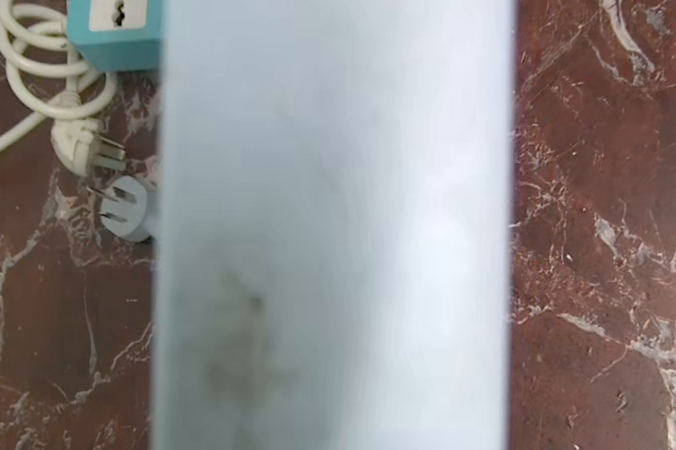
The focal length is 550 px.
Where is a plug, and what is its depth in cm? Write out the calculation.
Position in the image: (126, 198)
Edge pixels: (125, 177), (130, 240)
Size in the image = √((130 − 125)² + (240 − 177)²) = 63 px
Real size ≈ 3.7 cm
Distance from the camera = focal length × real size / size in the image = 550 × 3.7 / 63 = 32.3 cm
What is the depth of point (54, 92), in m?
0.391
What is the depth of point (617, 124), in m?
0.285
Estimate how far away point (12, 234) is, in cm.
37.3
